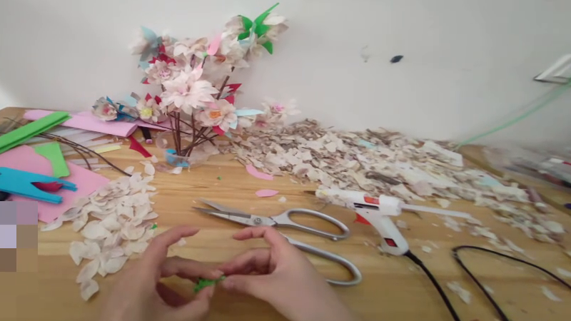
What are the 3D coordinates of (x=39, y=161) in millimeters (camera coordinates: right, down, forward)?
(-392, 14, 270)

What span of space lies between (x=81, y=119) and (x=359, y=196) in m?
0.554

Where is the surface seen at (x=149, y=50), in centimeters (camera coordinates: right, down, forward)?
(-24.0, -27.3, 33.6)

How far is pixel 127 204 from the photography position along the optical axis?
0.292 metres

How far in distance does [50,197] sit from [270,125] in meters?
0.391

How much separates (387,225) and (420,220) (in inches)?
5.27

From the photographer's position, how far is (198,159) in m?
0.425

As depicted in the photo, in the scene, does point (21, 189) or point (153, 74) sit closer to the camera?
point (21, 189)

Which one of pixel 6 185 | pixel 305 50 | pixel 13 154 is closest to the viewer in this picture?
pixel 6 185

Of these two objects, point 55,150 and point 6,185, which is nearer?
point 6,185

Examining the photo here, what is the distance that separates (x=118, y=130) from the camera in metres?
0.386

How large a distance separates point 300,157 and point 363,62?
31.0cm

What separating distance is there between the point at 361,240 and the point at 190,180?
0.272 metres

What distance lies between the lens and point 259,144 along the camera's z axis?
20.84 inches

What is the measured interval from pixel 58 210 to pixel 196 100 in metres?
0.279

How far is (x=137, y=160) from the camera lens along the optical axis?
0.367 m

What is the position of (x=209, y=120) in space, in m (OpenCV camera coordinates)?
(-0.124, -0.086, 0.365)

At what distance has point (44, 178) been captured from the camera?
0.242 meters

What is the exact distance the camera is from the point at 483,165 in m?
0.771

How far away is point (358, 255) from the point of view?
387mm

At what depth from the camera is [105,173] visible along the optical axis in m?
0.314

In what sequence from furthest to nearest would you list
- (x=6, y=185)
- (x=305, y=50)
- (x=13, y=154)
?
(x=305, y=50) > (x=13, y=154) > (x=6, y=185)

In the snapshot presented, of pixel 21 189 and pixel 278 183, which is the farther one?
pixel 278 183
